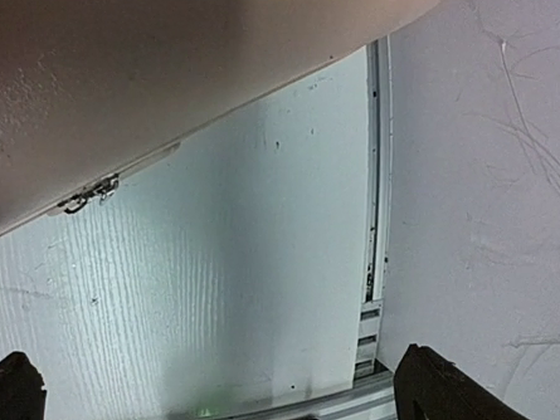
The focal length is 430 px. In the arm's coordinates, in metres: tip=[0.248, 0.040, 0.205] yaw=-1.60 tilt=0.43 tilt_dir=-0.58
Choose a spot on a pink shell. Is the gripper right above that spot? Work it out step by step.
Pink shell: at (76, 25)
Going straight down, the gripper lands at: (150, 209)
Error right in the image ≈ -0.027 m
Error up in the image ≈ 0.077 m
Image right, in the arm's axes = (cos(yaw), sin(yaw)) = (cos(-1.60), sin(-1.60)) = (-0.029, -1.000)
Image up, in the arm's axes = (-sin(yaw), cos(yaw)) = (1.000, -0.029)
Move = error right × image right + error up × image up = -0.027 × (-0.029, -1.000) + 0.077 × (1.000, -0.029) = (0.078, 0.025) m
Target = tip + move = (0.248, 0.040) + (0.078, 0.025) = (0.326, 0.065) m
Distance to move = √(0.078² + 0.025²) = 0.082 m
Lined up (within 0.02 m)? 0.082 ≥ 0.02, so no
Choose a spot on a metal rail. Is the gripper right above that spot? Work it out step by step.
Metal rail: at (374, 237)
Going straight down, the gripper lands at: (150, 209)
Error right in the image ≈ 0.200 m
Error up in the image ≈ -0.044 m
Image right, in the arm's axes = (cos(yaw), sin(yaw)) = (cos(-1.60), sin(-1.60)) = (-0.029, -1.000)
Image up, in the arm's axes = (-sin(yaw), cos(yaw)) = (1.000, -0.029)
Move = error right × image right + error up × image up = 0.200 × (-0.029, -1.000) + (-0.044) × (1.000, -0.029) = (-0.050, -0.199) m
Target = tip + move = (0.248, 0.040) + (-0.050, -0.199) = (0.198, -0.159) m
Distance to move = √((-0.050)² + (-0.199)²) = 0.205 m
Lined up (within 0.02 m)? 0.205 ≥ 0.02, so no
